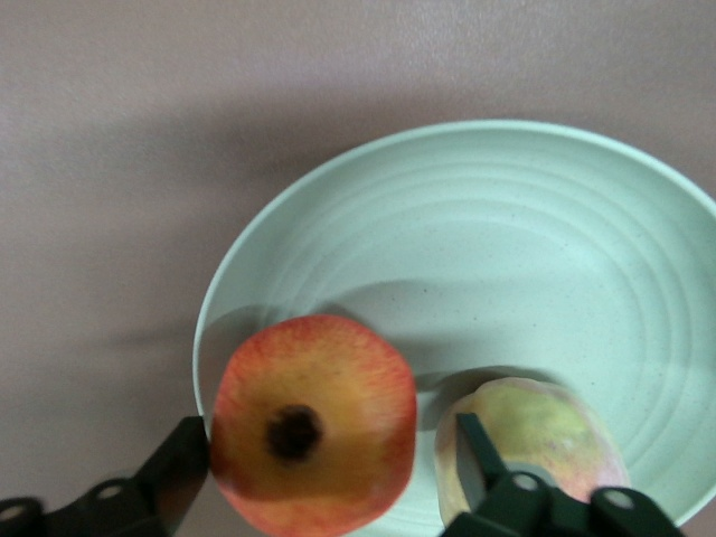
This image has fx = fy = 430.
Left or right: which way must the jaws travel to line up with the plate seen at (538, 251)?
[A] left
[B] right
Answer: [B] right
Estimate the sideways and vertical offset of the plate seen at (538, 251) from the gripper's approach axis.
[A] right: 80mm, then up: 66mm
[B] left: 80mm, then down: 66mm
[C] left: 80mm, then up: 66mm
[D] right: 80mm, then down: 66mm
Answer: [A] right: 80mm, then up: 66mm
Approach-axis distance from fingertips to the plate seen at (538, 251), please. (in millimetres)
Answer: 10mm
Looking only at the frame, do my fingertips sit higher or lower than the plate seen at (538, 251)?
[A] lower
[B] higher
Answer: [A] lower
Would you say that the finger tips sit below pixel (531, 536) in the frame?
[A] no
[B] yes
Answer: [A] no
